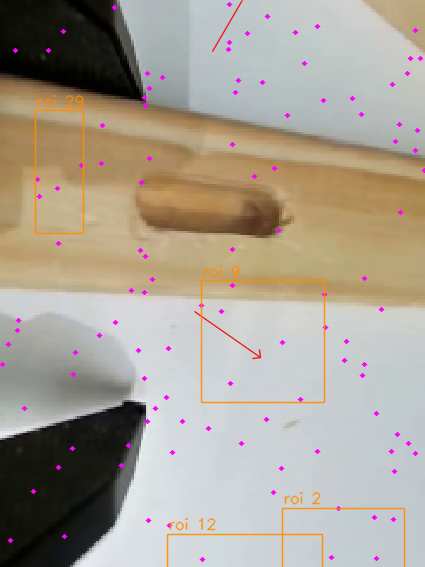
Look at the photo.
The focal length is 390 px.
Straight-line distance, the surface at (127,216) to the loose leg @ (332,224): 5.0 cm.
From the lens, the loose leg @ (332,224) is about 9.7 cm away.
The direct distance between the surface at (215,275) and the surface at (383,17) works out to 12.4 cm.
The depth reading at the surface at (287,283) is 9.3 cm.
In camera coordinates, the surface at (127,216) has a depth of 7.6 cm.
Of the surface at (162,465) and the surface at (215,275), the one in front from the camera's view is the surface at (215,275).
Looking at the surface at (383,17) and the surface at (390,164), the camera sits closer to the surface at (390,164).
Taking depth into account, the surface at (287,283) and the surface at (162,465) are 6.6 cm apart.
